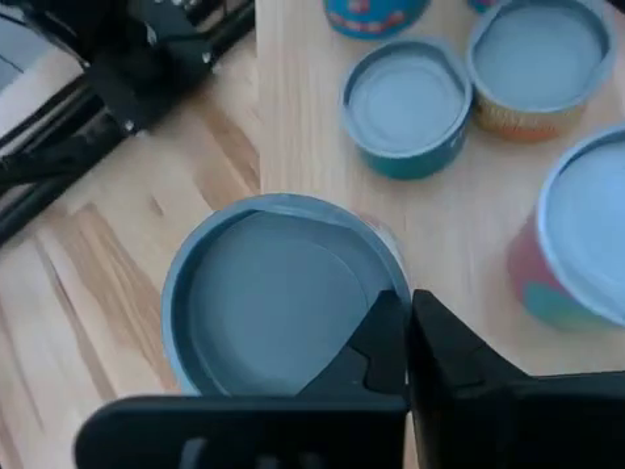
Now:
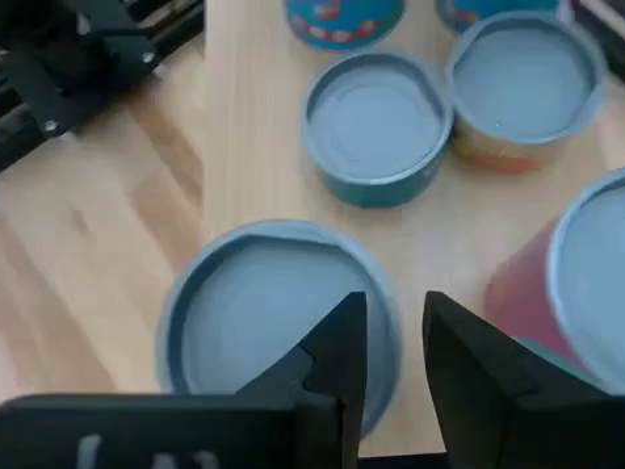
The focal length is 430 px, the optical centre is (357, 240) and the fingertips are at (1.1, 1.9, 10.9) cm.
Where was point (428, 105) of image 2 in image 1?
[451, 85]
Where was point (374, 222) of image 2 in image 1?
[408, 192]
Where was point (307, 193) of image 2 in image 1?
[350, 169]
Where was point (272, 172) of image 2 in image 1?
[319, 153]
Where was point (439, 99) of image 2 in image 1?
[460, 78]
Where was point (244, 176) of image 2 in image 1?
[296, 158]
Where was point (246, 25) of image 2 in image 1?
[292, 25]
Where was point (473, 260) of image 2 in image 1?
[497, 224]
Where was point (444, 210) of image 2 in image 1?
[470, 178]
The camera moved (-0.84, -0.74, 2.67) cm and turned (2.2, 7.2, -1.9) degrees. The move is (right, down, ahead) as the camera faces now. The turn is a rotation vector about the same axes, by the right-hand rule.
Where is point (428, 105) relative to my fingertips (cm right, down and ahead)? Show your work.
In image 1: (451, 85)
Lens distortion: small
Corrected for the turn = (451, 85) rotated by (-2.2, -7.2, 1.9) degrees = (399, 108)
Shift in x = 399 − 428 = -29 px
Pixels from centre = 399 − 357 = 42 px
Depth = (focal length × move right − pixels from centre × move ahead) / shift = (430 × (-0.84) − 42 × 2.67) / (-29) = (-361.2 − 112.14) / (-29) = -473.34 / (-29) = 16.3 cm
Right of the camera = (x − centre x) × depth / focal length = (428 − 357) × 16.3 / 430 = 2.7 cm
Down from the camera = (y − centre y) × depth / focal length = (105 − 240) × 16.3 / 430 = -5.1 cm
From the fingertips = (right, down, depth) − fingertips = (2.7, -5.1, 16.3) − (1.1, 1.9, 10.9) = (1.6, -7.0, 5.4) cm
Is that point where the fingertips would close? no
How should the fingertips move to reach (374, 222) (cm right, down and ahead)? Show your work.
In image 1: (408, 192)
Lens distortion: small
Corrected for the turn = (408, 192) rotated by (-2.2, -7.2, 1.9) degrees = (355, 210)
Shift in x = 355 − 374 = -19 px
Pixels from centre = 355 − 357 = -2 px
Depth = (focal length × move right − pixels from centre × move ahead) / shift = (430 × (-0.84) − (-2) × 2.67) / (-19) = (-361.2 − (-5.34)) / (-19) = -355.86 / (-19) = 18.7 cm
Right of the camera = (x − centre x) × depth / focal length = (374 − 357) × 18.7 / 430 = 0.7 cm
Down from the camera = (y − centre y) × depth / focal length = (222 − 240) × 18.7 / 430 = -0.8 cm
From the fingertips = (right, down, depth) − fingertips = (0.7, -0.8, 18.7) − (1.1, 1.9, 10.9) = (-0.4, -2.7, 7.8) cm
Is that point where the fingertips would close? no
